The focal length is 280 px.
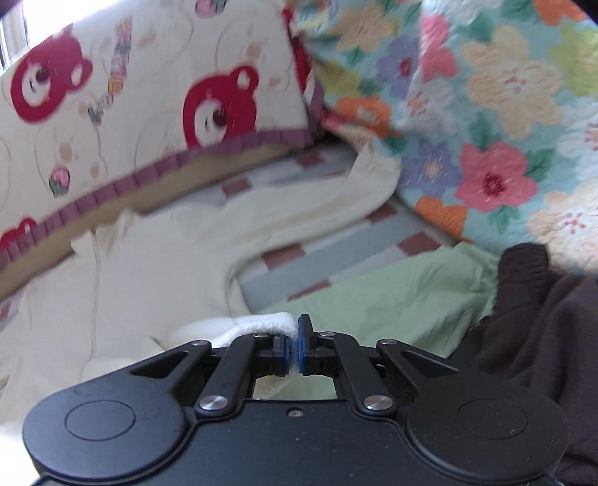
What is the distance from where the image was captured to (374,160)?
0.528 meters

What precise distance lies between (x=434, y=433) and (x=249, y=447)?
0.123ft

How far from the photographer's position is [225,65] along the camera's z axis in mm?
507

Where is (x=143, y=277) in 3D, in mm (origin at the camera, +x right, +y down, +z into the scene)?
(-273, 26, 458)

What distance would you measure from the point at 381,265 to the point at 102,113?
68.3 cm

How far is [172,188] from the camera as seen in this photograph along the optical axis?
64.4cm

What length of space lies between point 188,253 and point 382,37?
0.613 m

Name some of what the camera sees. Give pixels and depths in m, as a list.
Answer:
- pillow (149,112): 0.518 m
- blanket (392,299): 0.345 m
- bed sheet (336,258): 0.441 m
- garment (157,284): 0.440 m
- quilt (504,131): 0.301 m

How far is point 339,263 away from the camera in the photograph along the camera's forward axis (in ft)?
1.421

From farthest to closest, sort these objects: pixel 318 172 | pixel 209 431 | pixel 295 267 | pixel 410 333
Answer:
pixel 318 172 > pixel 295 267 > pixel 410 333 > pixel 209 431

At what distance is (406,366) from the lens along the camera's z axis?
0.240 feet

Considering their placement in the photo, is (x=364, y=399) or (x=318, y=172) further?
(x=318, y=172)

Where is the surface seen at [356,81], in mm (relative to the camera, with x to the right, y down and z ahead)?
(144, -421, 539)

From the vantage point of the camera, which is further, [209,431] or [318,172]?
[318,172]

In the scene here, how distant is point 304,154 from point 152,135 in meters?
0.391

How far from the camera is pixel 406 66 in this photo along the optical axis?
1.422 feet

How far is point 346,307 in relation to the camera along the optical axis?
357mm

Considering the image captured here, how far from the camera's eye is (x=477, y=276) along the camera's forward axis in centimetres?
32.2
